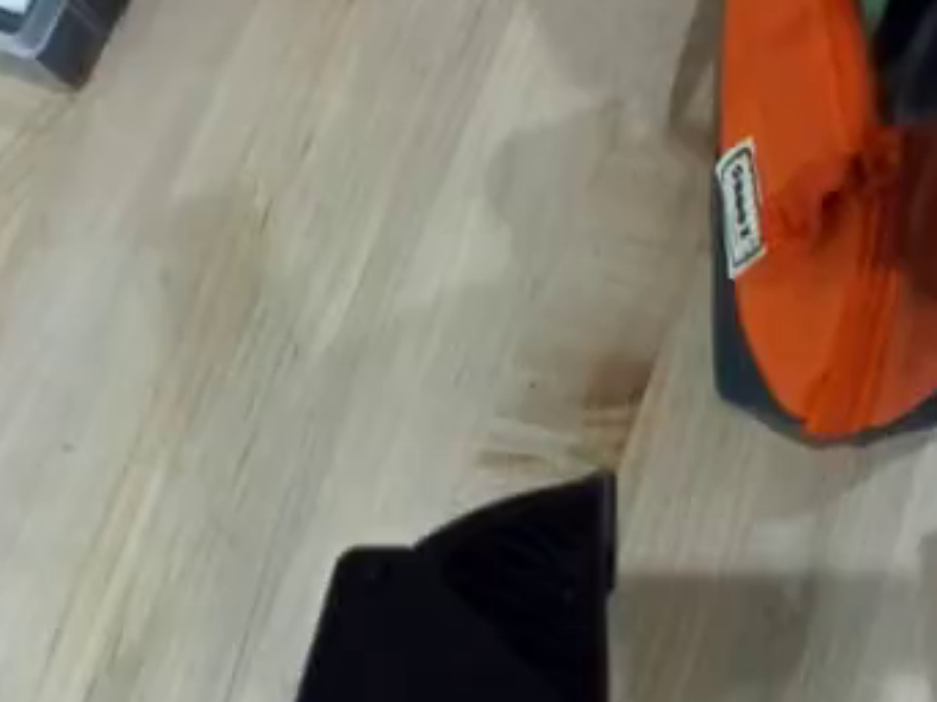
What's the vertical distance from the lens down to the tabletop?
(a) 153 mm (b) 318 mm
b
